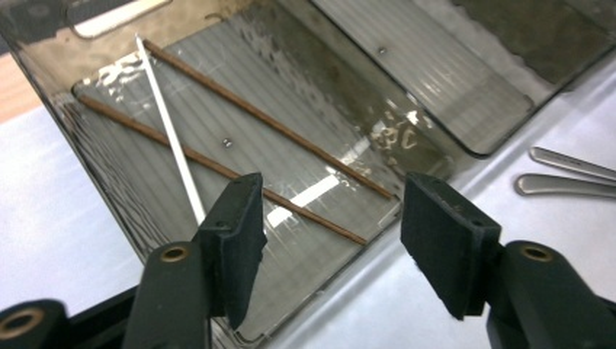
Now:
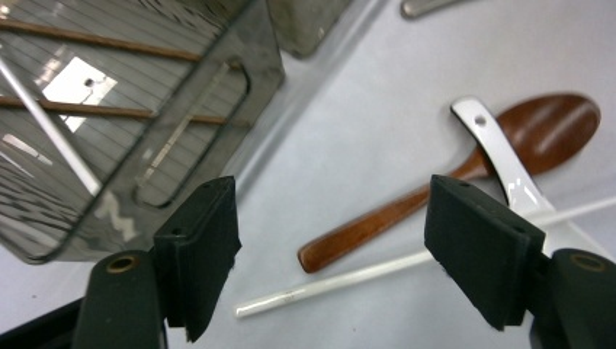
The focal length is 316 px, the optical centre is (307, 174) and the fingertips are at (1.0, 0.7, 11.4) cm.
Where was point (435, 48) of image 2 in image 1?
[536, 231]
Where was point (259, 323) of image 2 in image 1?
out of view
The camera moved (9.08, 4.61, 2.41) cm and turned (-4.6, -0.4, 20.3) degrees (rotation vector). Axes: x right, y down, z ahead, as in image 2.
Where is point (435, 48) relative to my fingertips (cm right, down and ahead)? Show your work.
Same point in image 1: (536, 231)
Lens distortion: small
Without the rotation = (536, 231) rotated by (4.6, 0.4, -20.3) degrees = (540, 123)
Shift in x = 540 - 435 = 105 px
Pixels from centre = 540 - 307 = 233 px
Depth = (focal length * move right - pixels from centre * move ahead) / shift = (316 * 9.08 - 233 * 2.41) / 105 = (2869.28 - 561.53) / 105 = 2307.75 / 105 = 22.0 cm
Right of the camera = (x - centre x) * depth / focal length = (435 - 307) * 22.0 / 316 = 8.9 cm
Down from the camera = (y - centre y) * depth / focal length = (48 - 174) * 22.0 / 316 = -8.8 cm
From the fingertips = (right, down, depth) - fingertips = (8.9, -8.8, 22.0) - (1.0, 0.7, 11.4) = (7.9, -9.5, 10.6) cm
Is that point where the fingertips would close? no
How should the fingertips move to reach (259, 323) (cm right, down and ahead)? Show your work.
Same point in image 1: out of view, so can't triangulate
Depth by eye: about 17.2 cm
Right of the camera = (x - centre x) * depth / focal length = (259 - 307) * 17.2 / 316 = -2.6 cm
Down from the camera = (y - centre y) * depth / focal length = (323 - 174) * 17.2 / 316 = 8.1 cm
From the fingertips = (right, down, depth) - fingertips = (-2.6, 8.1, 17.2) - (1.0, 0.7, 11.4) = (-3.6, 7.4, 5.8) cm
Is that point where the fingertips would close? no
